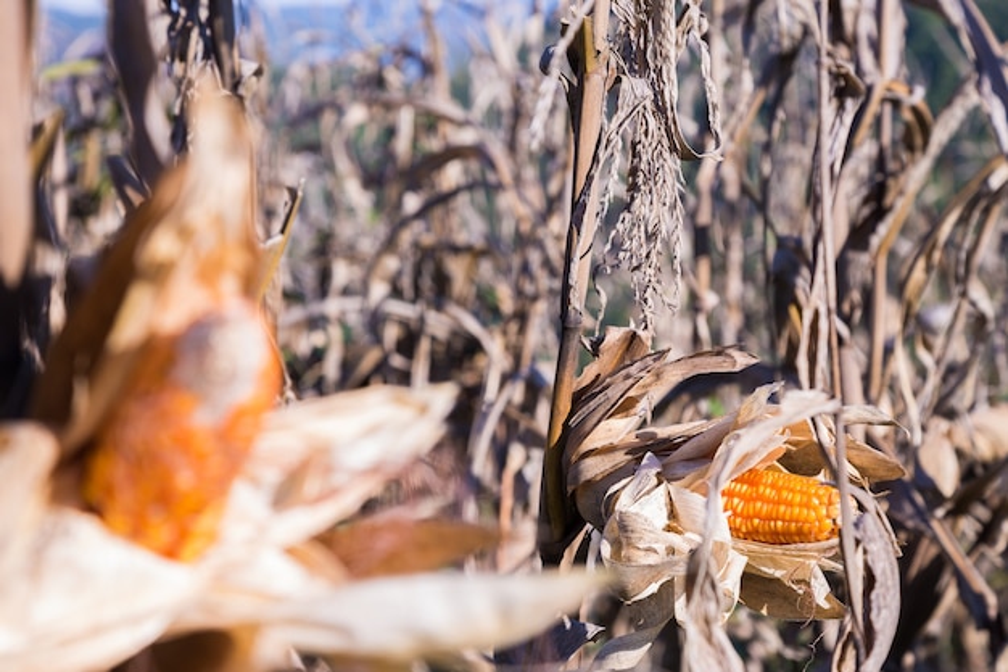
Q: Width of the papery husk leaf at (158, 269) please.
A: Approximately 62 mm
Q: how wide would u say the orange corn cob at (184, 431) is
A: Approximately 59 mm
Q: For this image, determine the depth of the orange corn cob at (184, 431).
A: Approximately 657 mm
